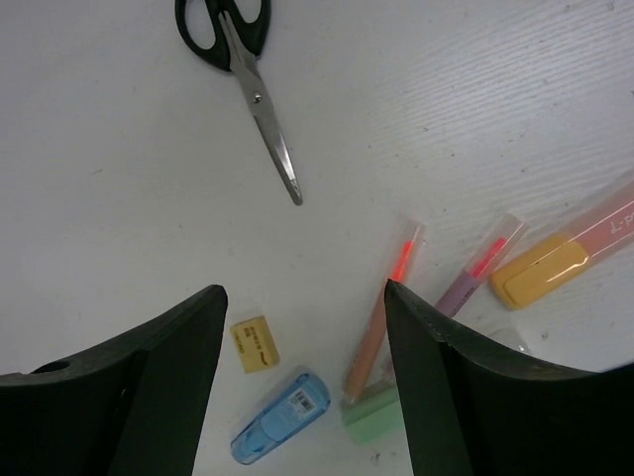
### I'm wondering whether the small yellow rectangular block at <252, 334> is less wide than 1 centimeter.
no

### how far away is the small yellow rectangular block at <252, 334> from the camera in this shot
That's 25.1 centimeters.

